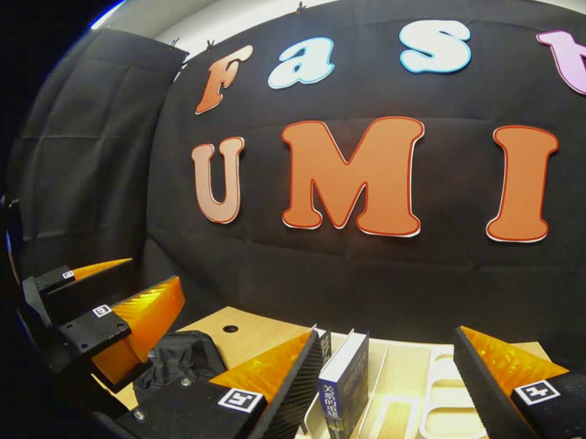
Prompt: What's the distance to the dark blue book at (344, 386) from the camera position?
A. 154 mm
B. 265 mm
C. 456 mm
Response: B.

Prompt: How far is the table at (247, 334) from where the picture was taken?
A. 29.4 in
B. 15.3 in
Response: A.

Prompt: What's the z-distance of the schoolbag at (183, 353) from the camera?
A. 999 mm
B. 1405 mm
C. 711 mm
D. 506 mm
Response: D.

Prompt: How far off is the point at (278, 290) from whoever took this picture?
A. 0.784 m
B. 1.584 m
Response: A.

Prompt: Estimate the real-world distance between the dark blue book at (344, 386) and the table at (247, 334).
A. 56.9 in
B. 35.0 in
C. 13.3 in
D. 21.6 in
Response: D.

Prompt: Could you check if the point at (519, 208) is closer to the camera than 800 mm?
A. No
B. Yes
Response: B.

